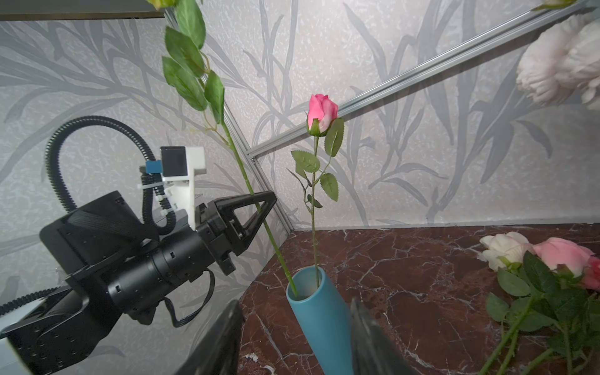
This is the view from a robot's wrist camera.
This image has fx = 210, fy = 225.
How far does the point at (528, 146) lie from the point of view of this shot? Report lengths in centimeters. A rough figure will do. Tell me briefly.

Close to 44 centimeters.

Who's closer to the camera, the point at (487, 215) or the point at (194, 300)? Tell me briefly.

The point at (487, 215) is closer.

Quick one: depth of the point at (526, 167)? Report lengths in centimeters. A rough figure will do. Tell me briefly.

I'd estimate 46 centimeters.

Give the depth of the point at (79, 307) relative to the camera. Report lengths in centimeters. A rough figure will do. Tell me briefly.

Depth: 21 centimeters.

